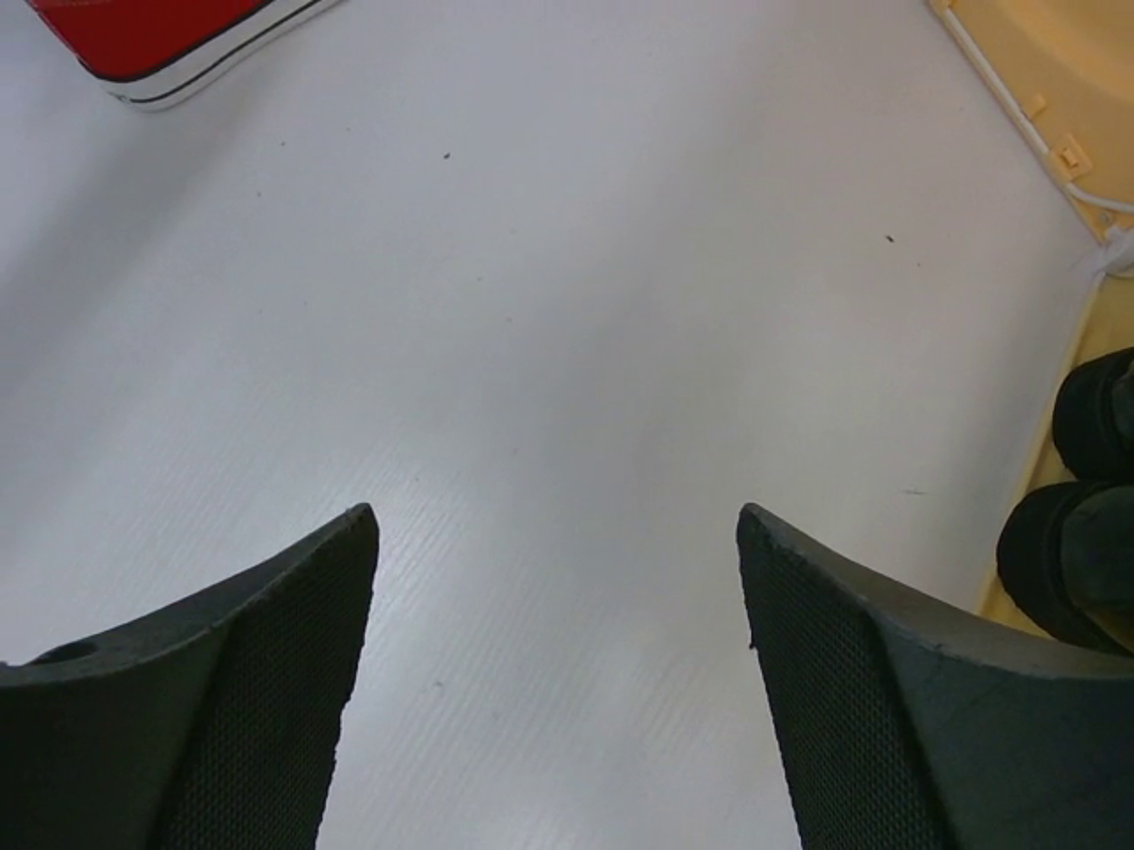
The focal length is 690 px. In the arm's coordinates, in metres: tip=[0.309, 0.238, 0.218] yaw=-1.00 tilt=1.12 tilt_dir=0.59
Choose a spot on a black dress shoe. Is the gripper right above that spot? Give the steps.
Black dress shoe: at (1092, 420)
Spot straight below the gripper: (574, 570)
Gap right in the image: about 0.246 m
Gap up in the image: about 0.065 m
Image right, in the arm's axes = (cos(yaw), sin(yaw)) = (cos(-1.00), sin(-1.00)) = (0.540, -0.841)
Image up, in the arm's axes = (-sin(yaw), cos(yaw)) = (0.841, 0.540)
Move = gap right * image right + gap up * image up = 0.246 * (0.540, -0.841) + 0.065 * (0.841, 0.540) = (0.188, -0.172) m
Goal = tip + move = (0.309, 0.238) + (0.188, -0.172) = (0.497, 0.066) m
Length of the move = sqrt(0.188^2 + (-0.172)^2) = 0.255 m
Lined up (within 0.02 m)? 0.255 >= 0.02, so no
